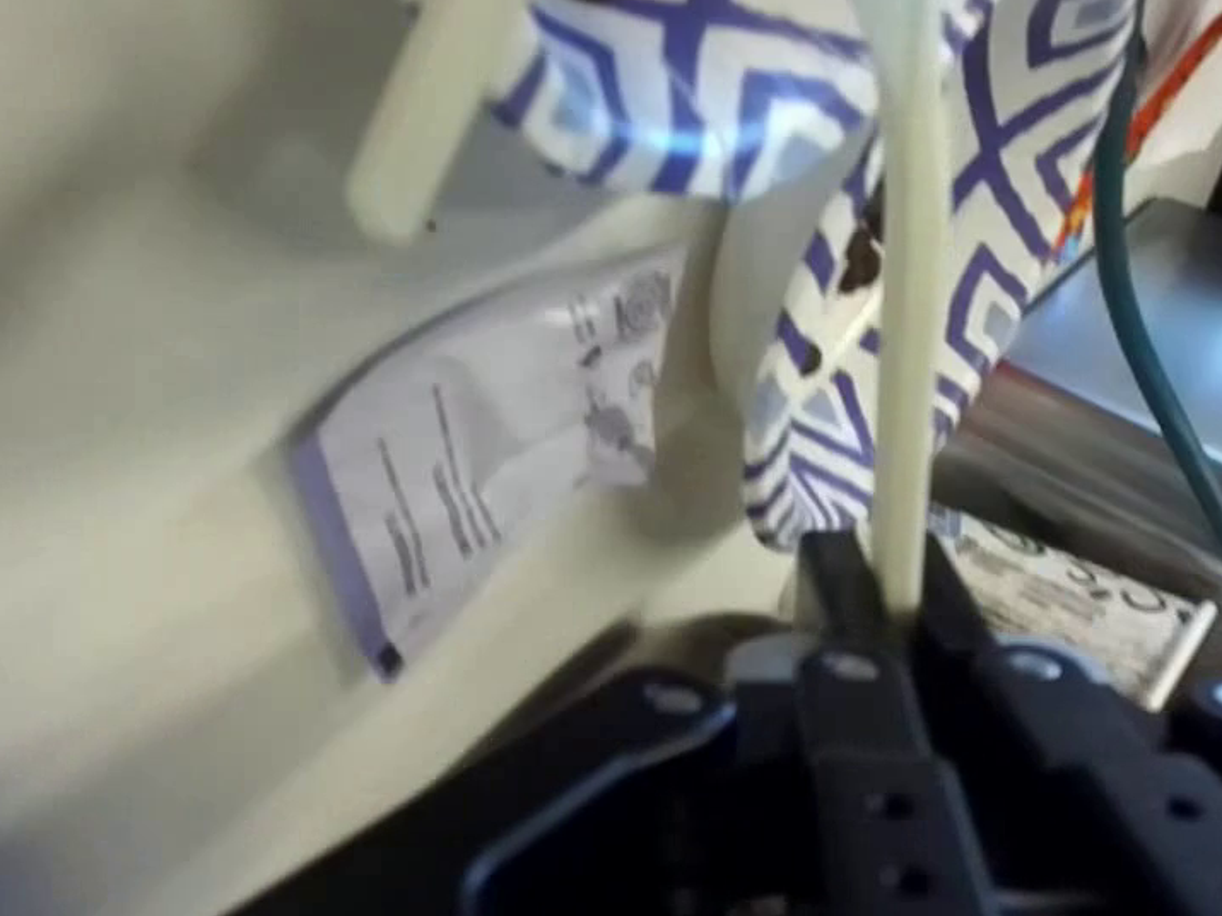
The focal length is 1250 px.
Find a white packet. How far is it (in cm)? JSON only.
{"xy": [491, 419], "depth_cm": 20.8}
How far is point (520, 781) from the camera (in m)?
0.11
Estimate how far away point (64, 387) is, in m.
0.14
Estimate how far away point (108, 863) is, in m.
0.19
